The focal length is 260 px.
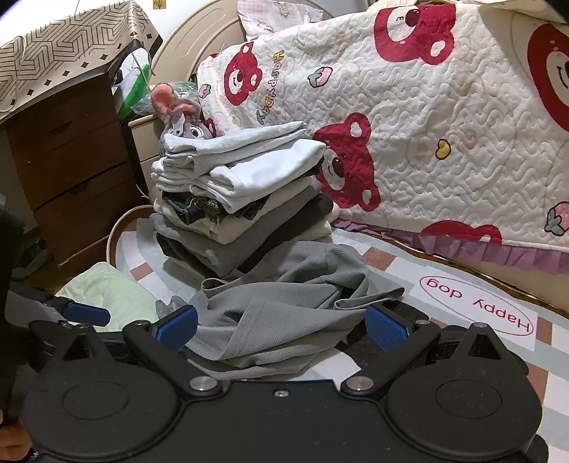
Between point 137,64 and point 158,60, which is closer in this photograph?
point 137,64

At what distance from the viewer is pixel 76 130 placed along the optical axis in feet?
1.625

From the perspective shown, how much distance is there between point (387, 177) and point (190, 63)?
1.141 metres

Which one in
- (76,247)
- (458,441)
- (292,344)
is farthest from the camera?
(76,247)

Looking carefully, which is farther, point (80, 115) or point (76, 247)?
point (76, 247)

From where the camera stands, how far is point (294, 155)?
45.1 centimetres

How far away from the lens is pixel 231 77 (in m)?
0.808

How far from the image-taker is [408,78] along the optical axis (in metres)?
0.408

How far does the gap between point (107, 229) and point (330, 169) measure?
0.669 metres

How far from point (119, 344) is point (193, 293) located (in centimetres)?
49.1

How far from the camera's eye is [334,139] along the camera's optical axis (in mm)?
609

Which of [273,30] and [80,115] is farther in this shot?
[273,30]

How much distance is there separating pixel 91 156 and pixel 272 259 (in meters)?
0.579

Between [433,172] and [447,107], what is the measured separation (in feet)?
0.468

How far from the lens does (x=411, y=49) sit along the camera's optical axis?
1.237 ft

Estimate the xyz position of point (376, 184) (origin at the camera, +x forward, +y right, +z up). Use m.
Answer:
(0.581, 0.222, 0.148)

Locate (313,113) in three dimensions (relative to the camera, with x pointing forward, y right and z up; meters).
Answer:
(0.621, 0.084, 0.349)

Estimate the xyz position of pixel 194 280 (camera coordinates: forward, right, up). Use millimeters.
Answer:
(578, -196, -74)

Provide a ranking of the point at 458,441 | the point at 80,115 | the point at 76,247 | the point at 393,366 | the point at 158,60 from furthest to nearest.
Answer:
the point at 158,60, the point at 76,247, the point at 80,115, the point at 393,366, the point at 458,441

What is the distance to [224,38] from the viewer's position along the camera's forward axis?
3.496 feet

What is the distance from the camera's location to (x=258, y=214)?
46.4cm

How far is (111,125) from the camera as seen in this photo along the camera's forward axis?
56.9 centimetres

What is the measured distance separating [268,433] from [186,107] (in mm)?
962
